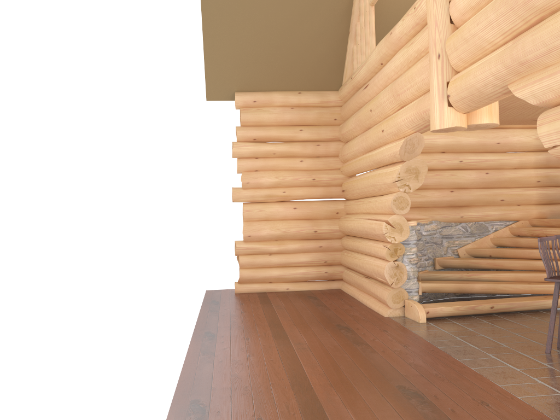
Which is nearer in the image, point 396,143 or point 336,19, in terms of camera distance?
point 396,143

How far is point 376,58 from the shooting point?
8.05 metres

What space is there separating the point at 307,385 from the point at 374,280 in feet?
14.0

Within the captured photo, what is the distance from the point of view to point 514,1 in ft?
13.5

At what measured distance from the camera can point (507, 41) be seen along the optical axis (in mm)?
4477

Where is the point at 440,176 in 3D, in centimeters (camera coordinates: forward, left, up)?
(905, -300, 62)

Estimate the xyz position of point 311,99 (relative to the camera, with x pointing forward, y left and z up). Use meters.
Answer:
(10.64, -0.70, 2.43)

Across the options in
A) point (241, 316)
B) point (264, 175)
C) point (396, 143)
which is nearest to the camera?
point (396, 143)

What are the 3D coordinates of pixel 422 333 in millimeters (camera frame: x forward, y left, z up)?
(6620, -1945, -1683)

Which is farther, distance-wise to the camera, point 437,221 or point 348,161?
point 348,161

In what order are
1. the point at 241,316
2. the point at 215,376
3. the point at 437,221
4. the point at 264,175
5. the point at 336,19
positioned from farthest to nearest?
1. the point at 264,175
2. the point at 336,19
3. the point at 437,221
4. the point at 241,316
5. the point at 215,376

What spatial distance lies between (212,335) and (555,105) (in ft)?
16.6

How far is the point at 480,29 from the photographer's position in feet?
15.3

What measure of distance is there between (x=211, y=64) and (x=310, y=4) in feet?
7.72

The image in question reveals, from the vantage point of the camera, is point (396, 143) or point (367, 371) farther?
point (396, 143)

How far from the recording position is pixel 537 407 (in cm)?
406

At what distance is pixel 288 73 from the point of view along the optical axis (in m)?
10.4

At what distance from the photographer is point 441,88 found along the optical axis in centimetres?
548

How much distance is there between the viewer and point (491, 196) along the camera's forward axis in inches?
360

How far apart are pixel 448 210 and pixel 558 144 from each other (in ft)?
18.8

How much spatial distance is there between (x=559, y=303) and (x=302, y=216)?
514 cm

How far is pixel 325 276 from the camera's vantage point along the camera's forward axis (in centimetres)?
1070

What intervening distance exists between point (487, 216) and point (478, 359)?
14.4ft
